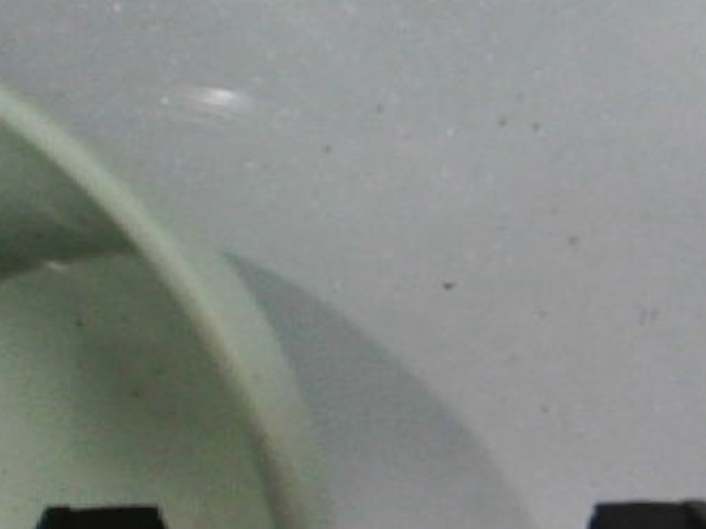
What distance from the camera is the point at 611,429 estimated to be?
15.6 cm

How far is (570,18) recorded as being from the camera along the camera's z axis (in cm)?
15.4

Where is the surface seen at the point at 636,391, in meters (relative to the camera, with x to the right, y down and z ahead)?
(0.042, 0.019, 0.155)

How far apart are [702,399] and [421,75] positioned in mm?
63

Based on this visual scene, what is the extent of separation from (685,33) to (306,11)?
0.184 feet

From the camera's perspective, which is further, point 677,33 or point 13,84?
point 13,84

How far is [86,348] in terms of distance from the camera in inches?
6.81

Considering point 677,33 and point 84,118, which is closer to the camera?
point 677,33

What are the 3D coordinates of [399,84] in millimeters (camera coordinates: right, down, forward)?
(7, -27, 161)

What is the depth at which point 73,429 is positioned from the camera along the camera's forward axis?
6.87 inches

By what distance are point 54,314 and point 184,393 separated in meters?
0.026

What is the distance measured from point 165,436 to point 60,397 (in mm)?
19

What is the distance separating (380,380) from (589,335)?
0.033m

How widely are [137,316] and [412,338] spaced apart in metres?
0.045

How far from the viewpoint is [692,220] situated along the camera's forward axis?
0.498ft

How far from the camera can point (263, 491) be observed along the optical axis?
0.167 m

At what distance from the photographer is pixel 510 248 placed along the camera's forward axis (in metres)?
0.158

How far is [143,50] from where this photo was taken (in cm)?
17.0

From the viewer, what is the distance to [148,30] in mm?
169

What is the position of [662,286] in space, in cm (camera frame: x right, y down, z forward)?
(4.5, 0.3, 15.3)
